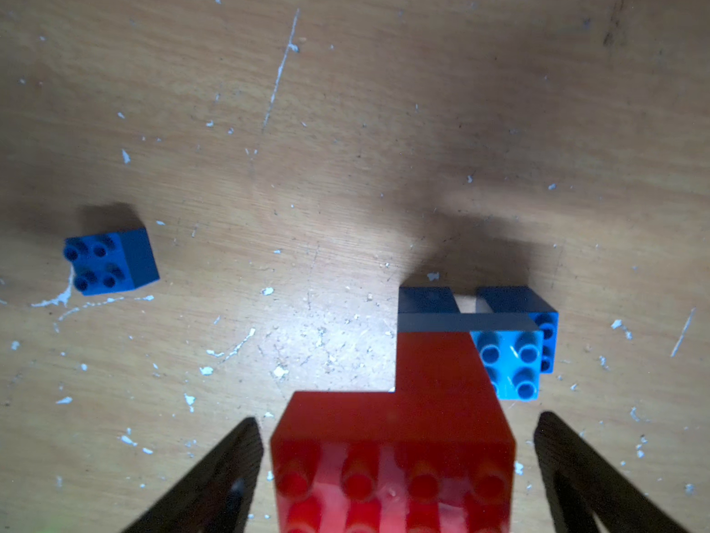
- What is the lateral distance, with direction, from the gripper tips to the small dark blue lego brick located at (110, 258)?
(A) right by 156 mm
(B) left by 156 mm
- B
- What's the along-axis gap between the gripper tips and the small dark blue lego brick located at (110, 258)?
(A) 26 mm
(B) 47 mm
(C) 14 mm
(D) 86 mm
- D
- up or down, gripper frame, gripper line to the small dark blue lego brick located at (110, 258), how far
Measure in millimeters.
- up by 12 mm
